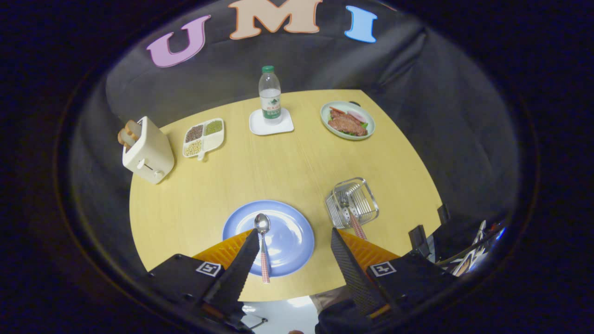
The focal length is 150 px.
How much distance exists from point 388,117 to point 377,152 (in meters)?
0.276

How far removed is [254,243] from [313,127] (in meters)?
0.451

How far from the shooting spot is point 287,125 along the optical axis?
1.561ft

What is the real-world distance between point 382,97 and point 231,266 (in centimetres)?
108.3

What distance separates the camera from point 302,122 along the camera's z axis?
0.495 metres

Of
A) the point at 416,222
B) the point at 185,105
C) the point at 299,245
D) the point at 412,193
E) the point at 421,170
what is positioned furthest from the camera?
the point at 185,105

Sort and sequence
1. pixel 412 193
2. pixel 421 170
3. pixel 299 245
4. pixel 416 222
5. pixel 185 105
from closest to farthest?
pixel 299 245, pixel 416 222, pixel 412 193, pixel 421 170, pixel 185 105

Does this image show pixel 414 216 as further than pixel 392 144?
No

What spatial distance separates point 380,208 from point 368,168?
142 millimetres

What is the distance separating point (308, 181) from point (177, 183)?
1.298 feet

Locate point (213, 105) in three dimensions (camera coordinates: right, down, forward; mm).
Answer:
(-408, -369, 566)

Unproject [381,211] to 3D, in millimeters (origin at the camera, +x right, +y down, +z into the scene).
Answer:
(219, 116, 355)

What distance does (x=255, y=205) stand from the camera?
0.329 meters

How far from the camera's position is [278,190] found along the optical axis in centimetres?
37.5

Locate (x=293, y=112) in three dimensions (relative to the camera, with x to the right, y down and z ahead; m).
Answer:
(-0.024, -0.259, 0.517)

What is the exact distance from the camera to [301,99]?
1.843 feet

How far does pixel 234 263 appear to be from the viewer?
0.074 m

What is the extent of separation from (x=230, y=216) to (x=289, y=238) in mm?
142

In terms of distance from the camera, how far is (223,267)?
64mm

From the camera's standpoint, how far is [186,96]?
44.9 centimetres

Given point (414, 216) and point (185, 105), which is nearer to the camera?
point (414, 216)

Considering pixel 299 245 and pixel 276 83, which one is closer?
pixel 299 245

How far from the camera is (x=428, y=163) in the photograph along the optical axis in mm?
727
